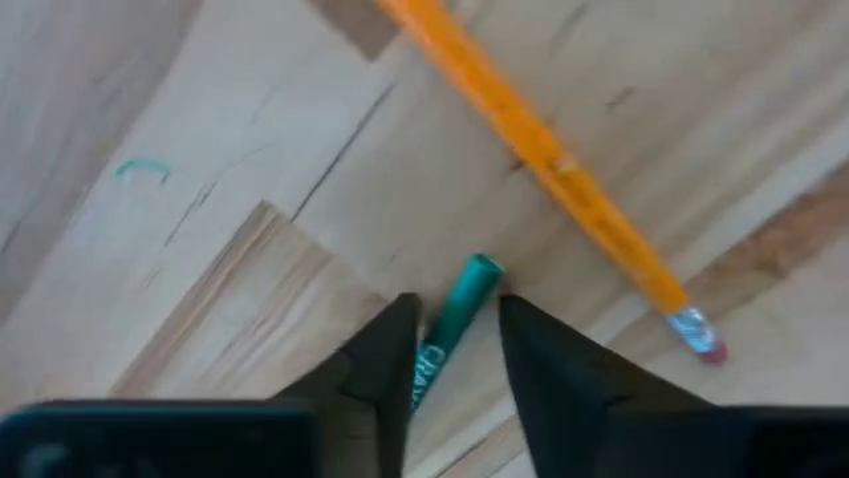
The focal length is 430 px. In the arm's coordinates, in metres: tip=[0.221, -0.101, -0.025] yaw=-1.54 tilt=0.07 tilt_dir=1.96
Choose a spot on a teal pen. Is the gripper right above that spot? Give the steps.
Teal pen: pixel (475, 284)
Spot straight below the gripper: (467, 318)
Gap right in the image ≈ 0.001 m
Gap up in the image ≈ 0.019 m
Image right, in the arm's axes = (cos(yaw), sin(yaw)) = (cos(-1.54), sin(-1.54)) = (0.031, -1.000)
Image up, in the arm's axes = (-sin(yaw), cos(yaw)) = (1.000, 0.031)
Move = gap right × image right + gap up × image up = 0.001 × (0.031, -1.000) + 0.019 × (1.000, 0.031) = (0.019, 0.000) m
Target = tip + move = (0.221, -0.101) + (0.019, 0.000) = (0.240, -0.101) m
Length of the move = √(0.019² + 0.000²) = 0.019 m
Lined up (within 0.02 m)? 0.019 < 0.02, so yes
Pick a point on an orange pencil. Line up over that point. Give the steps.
Orange pencil: pixel (429, 21)
Spot straight below the gripper: (467, 318)
Gap right in the image ≈ -0.009 m
Gap up in the image ≈ 0.065 m
Image right, in the arm's axes = (cos(yaw), sin(yaw)) = (cos(-1.54), sin(-1.54)) = (0.031, -1.000)
Image up, in the arm's axes = (-sin(yaw), cos(yaw)) = (1.000, 0.031)
Move = gap right × image right + gap up × image up = -0.009 × (0.031, -1.000) + 0.065 × (1.000, 0.031) = (0.065, 0.011) m
Target = tip + move = (0.221, -0.101) + (0.065, 0.011) = (0.286, -0.090) m
Length of the move = √(0.065² + 0.011²) = 0.066 m
Lined up to begin with (within 0.02 m)? 0.066 ≥ 0.02, so no
